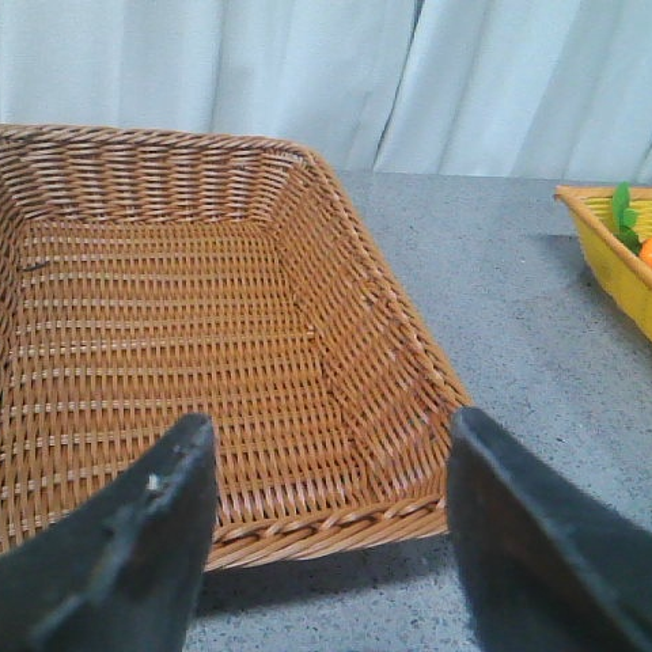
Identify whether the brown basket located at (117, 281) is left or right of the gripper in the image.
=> For the brown basket located at (117, 281), it's left.
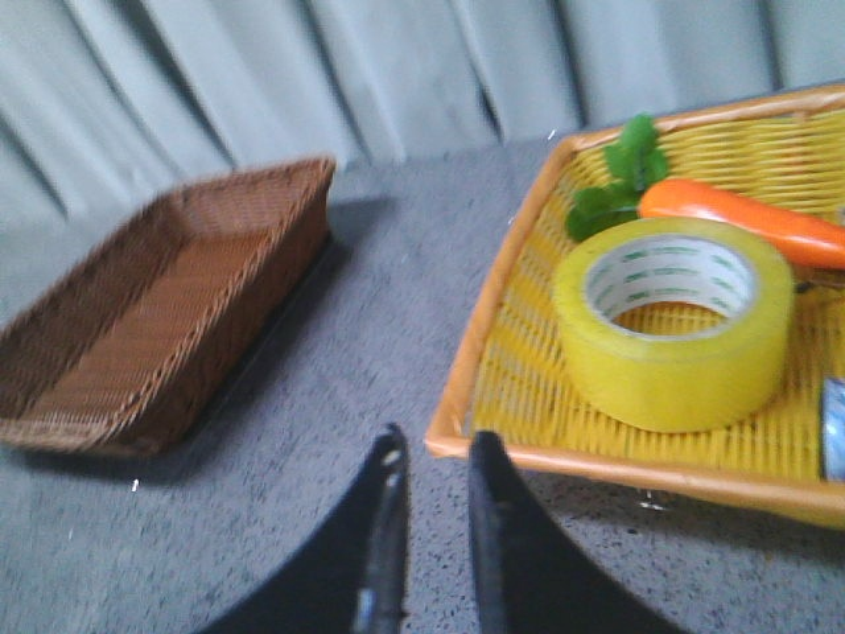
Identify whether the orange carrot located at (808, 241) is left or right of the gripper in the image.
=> For the orange carrot located at (808, 241), it's right.
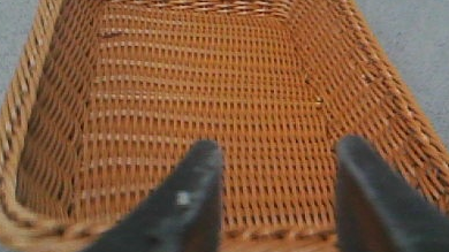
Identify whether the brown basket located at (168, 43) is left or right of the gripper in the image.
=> For the brown basket located at (168, 43), it's left.
